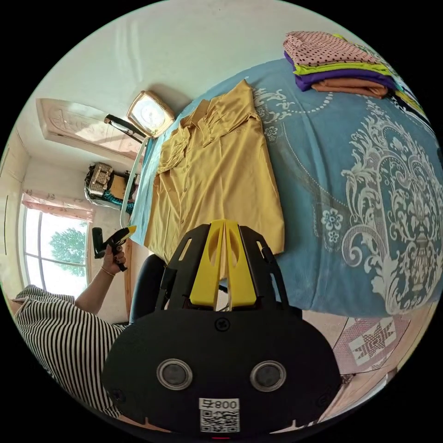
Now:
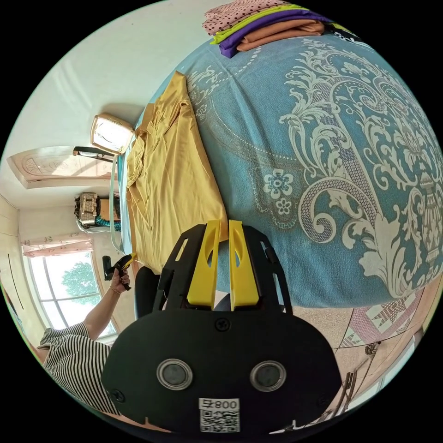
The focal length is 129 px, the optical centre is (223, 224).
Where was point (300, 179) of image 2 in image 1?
[347, 221]
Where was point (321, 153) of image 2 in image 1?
[363, 207]
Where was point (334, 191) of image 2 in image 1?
[365, 234]
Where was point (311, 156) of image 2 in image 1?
[356, 207]
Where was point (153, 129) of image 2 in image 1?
[206, 127]
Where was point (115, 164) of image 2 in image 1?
[144, 146]
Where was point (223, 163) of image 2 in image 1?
[290, 189]
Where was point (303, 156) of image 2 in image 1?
[352, 205]
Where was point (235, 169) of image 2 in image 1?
[300, 197]
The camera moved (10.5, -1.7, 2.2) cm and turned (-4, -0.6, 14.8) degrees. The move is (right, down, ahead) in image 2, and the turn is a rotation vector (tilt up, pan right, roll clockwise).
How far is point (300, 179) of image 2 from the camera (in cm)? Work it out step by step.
Match in image 1: (347, 221)
Lens distortion: too large to triangulate
Depth by eye: about 12.3 cm
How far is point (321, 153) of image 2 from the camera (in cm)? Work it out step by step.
Match in image 1: (363, 207)
Lens distortion: too large to triangulate
Depth by eye: about 10.3 cm
